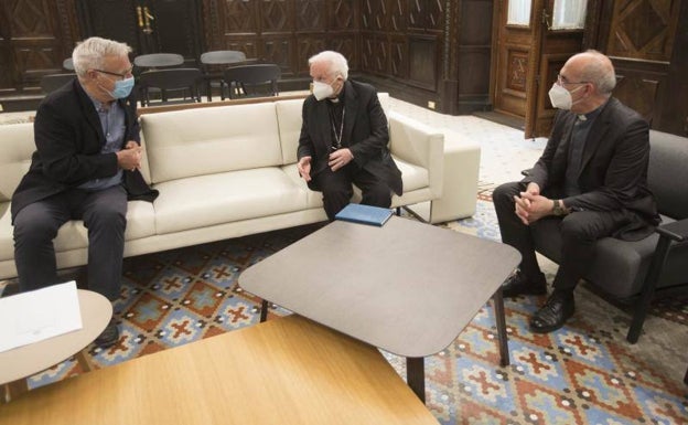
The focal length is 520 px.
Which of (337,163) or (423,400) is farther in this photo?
(337,163)

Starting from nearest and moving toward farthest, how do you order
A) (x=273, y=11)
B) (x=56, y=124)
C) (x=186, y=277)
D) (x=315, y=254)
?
(x=315, y=254) < (x=56, y=124) < (x=186, y=277) < (x=273, y=11)

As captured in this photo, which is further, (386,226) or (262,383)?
(386,226)

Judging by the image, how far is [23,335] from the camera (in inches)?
56.6

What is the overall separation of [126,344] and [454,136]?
220 cm

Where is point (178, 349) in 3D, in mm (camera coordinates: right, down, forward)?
(-490, 404, 1539)

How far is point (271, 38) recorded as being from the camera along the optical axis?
7.55 metres

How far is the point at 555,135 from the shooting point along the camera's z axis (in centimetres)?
242

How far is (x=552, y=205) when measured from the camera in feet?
7.09

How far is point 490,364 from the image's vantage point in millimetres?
1991

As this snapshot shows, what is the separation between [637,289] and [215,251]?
2.09 m

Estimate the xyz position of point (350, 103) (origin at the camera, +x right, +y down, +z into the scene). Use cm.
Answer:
(3, -58, 277)

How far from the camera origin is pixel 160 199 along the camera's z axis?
260 centimetres

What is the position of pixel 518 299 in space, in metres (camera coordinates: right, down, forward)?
(0.81, 0.41, 2.43)

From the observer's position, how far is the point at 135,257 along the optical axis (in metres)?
2.86

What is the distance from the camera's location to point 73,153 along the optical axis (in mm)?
2326

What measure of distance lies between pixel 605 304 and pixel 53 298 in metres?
2.21

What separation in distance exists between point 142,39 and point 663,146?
6550 mm

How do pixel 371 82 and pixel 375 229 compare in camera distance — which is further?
pixel 371 82

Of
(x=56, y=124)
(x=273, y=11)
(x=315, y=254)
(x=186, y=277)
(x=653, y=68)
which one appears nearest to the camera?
(x=315, y=254)

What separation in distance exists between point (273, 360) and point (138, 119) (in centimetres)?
174

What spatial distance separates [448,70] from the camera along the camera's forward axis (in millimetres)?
6004

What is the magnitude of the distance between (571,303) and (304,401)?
1.41 m
